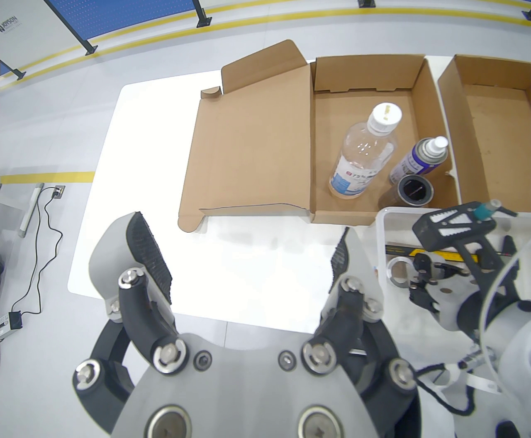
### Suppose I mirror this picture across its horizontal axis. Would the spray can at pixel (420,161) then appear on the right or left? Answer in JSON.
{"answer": "right"}

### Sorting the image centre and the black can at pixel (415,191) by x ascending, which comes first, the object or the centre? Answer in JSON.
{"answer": "the centre"}

